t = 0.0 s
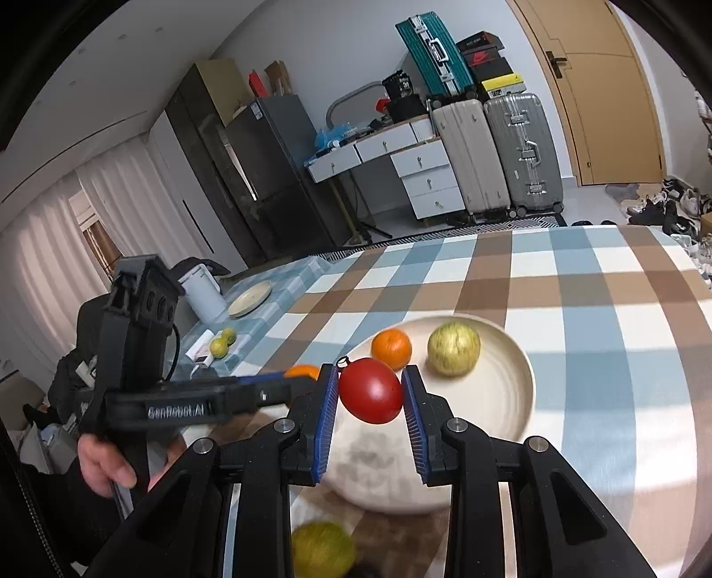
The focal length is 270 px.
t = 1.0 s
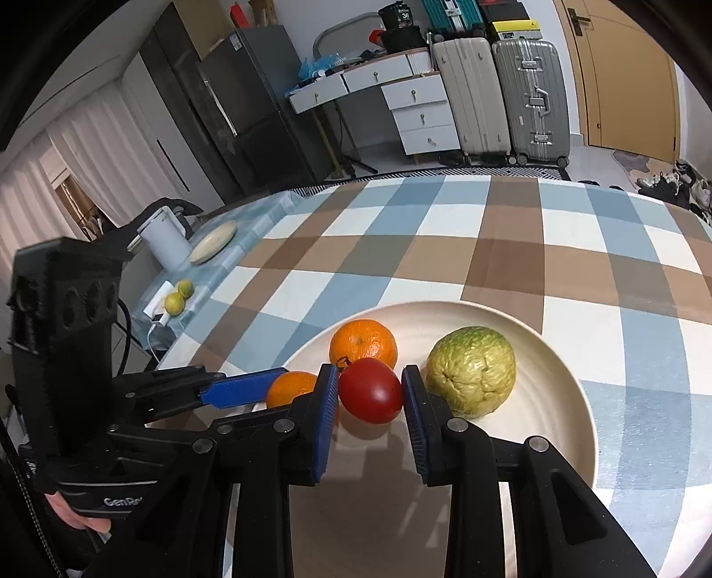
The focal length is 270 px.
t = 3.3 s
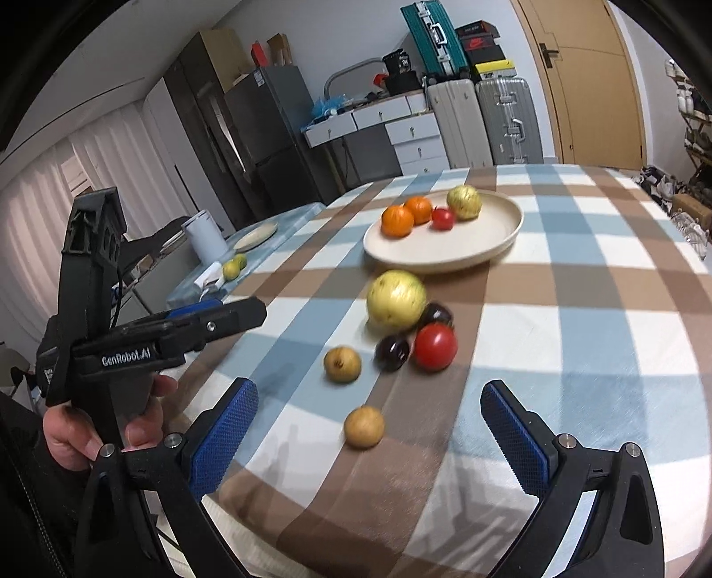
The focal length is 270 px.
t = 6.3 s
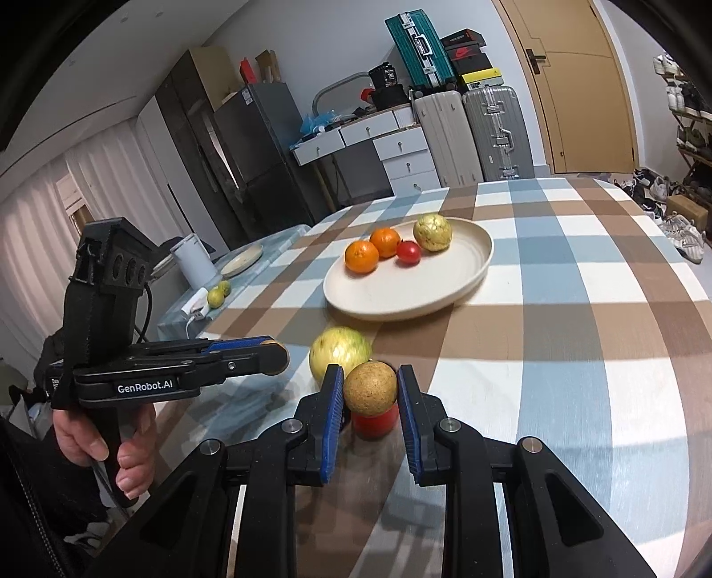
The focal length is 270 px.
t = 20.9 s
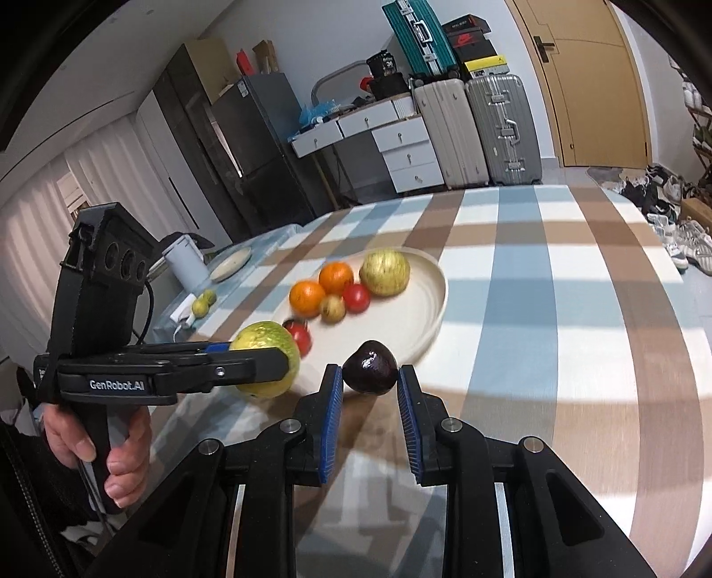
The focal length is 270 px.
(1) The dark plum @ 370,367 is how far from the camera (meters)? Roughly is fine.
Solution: 0.1 m
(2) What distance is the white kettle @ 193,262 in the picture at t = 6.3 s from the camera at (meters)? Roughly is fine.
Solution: 1.0 m
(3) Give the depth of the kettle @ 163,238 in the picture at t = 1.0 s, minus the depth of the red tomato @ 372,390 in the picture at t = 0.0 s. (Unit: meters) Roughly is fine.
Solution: 0.7 m
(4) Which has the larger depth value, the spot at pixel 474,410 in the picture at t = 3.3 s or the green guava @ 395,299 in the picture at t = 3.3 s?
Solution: the green guava @ 395,299 in the picture at t = 3.3 s
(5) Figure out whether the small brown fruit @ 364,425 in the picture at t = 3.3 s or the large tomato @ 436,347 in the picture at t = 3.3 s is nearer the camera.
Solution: the small brown fruit
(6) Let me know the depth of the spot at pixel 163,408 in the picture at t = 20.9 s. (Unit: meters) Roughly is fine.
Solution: 0.3 m
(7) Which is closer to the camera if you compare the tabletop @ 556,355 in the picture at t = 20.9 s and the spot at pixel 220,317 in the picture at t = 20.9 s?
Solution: the tabletop @ 556,355 in the picture at t = 20.9 s
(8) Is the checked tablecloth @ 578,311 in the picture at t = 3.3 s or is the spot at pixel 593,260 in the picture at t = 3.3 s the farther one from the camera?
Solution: the spot at pixel 593,260 in the picture at t = 3.3 s
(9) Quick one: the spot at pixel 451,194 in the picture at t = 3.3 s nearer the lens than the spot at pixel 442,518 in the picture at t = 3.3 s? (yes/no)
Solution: no
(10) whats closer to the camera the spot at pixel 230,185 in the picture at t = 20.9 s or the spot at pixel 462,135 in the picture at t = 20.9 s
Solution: the spot at pixel 462,135 in the picture at t = 20.9 s
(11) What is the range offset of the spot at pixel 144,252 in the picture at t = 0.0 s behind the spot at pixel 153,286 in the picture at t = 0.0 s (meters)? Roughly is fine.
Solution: 2.3 m
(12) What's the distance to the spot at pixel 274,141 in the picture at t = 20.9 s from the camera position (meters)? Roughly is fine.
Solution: 1.8 m
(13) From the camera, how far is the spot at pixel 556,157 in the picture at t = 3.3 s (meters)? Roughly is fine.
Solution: 1.6 m
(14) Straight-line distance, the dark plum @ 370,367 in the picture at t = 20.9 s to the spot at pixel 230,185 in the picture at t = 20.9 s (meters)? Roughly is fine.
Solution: 3.0 m
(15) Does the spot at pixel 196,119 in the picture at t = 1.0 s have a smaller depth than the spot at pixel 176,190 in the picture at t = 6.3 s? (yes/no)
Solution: yes
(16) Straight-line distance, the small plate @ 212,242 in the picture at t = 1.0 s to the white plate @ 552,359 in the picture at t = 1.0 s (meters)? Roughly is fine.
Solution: 0.9 m
